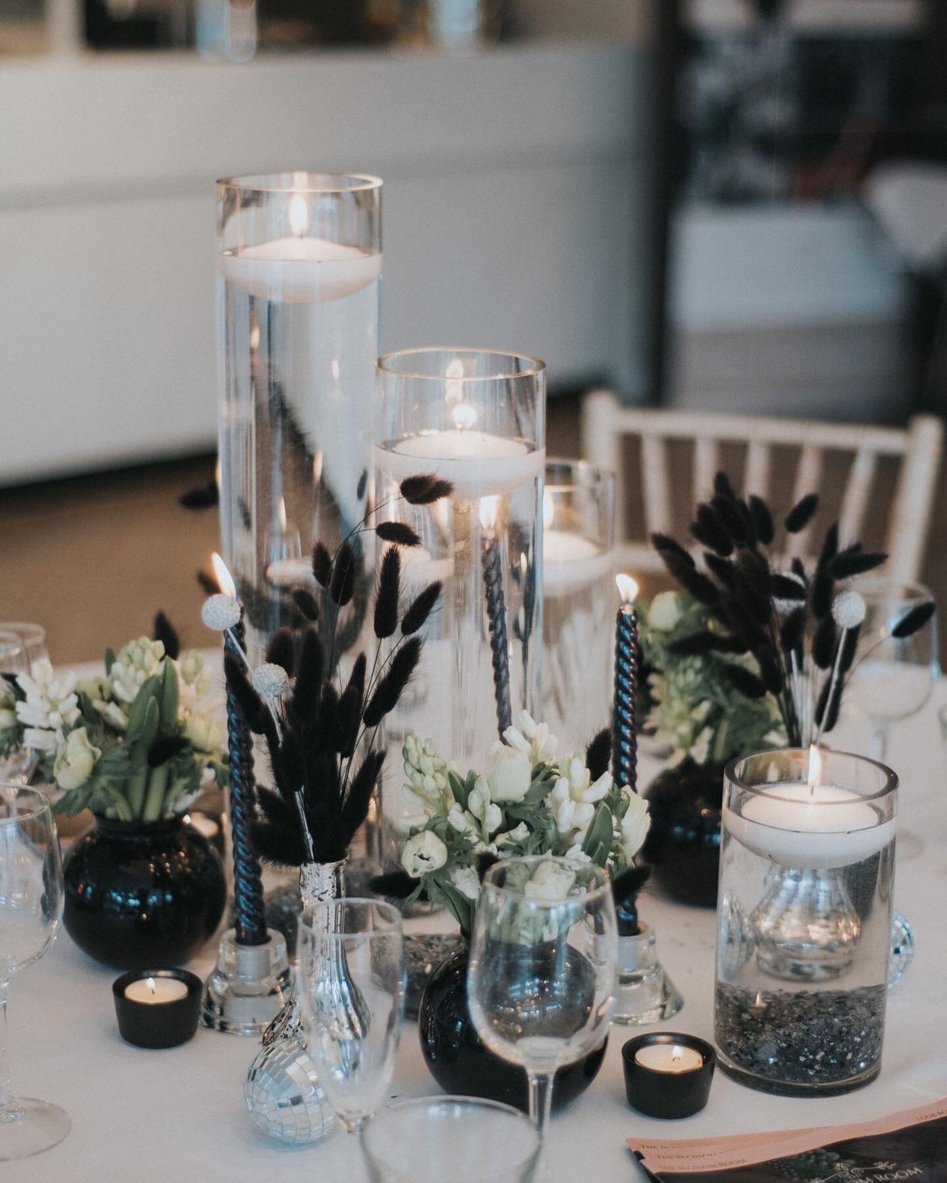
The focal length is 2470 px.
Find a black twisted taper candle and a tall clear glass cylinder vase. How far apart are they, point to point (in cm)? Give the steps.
Black twisted taper candle: pixel (242, 816), depth ≈ 154.0 cm
Tall clear glass cylinder vase: pixel (467, 537), depth ≈ 161.8 cm
Gap across the image ≈ 22.5 cm
Depth gap = 161.8 − 154.0 = 7.8 cm
Straight-line distance = √(gap across the image² + depth gap²) = √(22.5² + 7.8²) = 23.8 cm
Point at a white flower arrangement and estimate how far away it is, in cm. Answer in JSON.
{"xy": [513, 816], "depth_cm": 147.2}
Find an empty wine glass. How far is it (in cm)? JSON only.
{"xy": [544, 967], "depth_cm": 132.4}
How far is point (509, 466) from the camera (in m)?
1.60
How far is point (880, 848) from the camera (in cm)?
150.2
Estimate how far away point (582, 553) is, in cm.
189.3
